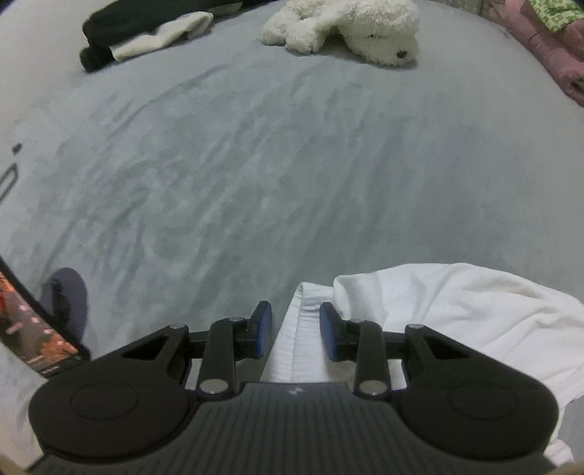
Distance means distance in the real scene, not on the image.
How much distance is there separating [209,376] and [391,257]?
0.149 m

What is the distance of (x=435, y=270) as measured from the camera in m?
0.161

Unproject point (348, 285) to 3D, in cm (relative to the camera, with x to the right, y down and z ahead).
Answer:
(2.9, 2.2, 14.2)

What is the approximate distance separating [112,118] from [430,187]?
1.343 ft

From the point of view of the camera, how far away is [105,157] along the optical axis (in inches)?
9.97

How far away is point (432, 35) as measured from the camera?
0.411 metres

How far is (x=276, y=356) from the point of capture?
0.491 ft

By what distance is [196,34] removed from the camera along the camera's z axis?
438 mm

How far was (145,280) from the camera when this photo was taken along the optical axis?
7.08 inches

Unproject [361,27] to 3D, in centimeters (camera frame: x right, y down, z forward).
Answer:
(9.3, -30.0, 28.0)

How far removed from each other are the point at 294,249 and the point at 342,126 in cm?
14.1

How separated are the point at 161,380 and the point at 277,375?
102mm

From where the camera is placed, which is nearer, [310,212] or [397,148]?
[310,212]

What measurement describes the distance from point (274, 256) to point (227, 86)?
248 mm

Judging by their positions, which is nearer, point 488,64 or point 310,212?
point 310,212

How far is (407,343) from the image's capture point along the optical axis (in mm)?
81

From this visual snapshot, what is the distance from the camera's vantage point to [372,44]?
299 mm

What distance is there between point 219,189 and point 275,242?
0.231 feet

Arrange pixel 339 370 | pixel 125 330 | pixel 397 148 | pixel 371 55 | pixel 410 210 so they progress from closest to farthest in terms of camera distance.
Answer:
pixel 339 370
pixel 125 330
pixel 410 210
pixel 397 148
pixel 371 55

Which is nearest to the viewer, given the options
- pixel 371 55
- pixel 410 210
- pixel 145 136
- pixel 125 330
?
pixel 125 330

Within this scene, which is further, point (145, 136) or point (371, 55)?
point (371, 55)

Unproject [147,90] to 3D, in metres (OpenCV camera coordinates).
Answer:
(-0.227, -0.236, 0.325)

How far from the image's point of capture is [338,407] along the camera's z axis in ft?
0.165
